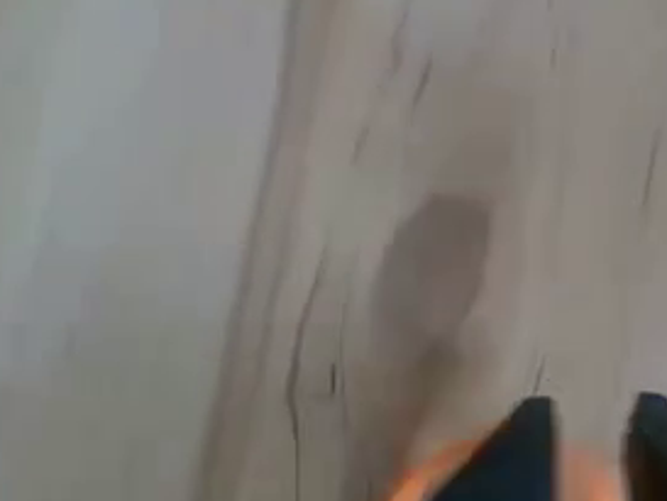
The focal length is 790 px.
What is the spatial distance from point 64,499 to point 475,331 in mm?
65

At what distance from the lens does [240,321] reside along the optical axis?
0.426 ft

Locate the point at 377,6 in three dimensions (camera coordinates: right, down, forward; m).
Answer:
(0.008, -0.042, 0.142)

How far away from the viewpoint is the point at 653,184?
132 mm

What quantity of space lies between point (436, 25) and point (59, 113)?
62 mm

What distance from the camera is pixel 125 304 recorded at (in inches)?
5.18

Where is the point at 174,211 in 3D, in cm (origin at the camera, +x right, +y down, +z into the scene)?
(-2.4, -0.6, 13.5)

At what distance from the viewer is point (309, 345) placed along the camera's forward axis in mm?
128

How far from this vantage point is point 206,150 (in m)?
0.137

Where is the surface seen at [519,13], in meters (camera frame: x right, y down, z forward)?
(0.033, -0.042, 0.140)

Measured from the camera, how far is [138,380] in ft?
0.422

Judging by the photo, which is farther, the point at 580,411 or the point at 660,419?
the point at 580,411

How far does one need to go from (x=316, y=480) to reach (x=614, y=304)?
0.056m

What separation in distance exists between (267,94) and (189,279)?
1.30 inches

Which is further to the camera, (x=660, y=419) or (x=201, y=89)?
(x=201, y=89)

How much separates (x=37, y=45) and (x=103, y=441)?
64mm

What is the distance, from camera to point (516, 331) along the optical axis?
0.127 metres

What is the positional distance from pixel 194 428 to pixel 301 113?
53mm

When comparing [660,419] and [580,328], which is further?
[580,328]

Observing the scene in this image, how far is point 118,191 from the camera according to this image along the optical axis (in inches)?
5.35

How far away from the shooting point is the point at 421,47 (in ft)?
0.458
